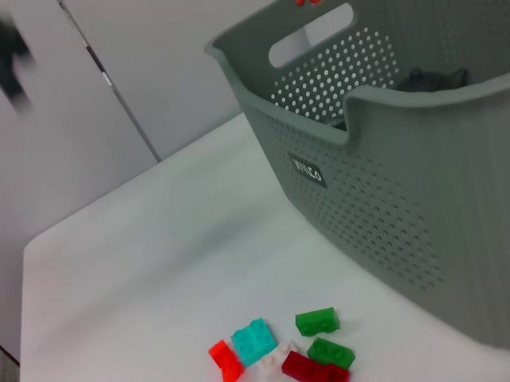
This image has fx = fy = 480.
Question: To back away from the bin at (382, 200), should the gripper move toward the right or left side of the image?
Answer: left

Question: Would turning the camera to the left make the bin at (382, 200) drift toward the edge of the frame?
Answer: yes

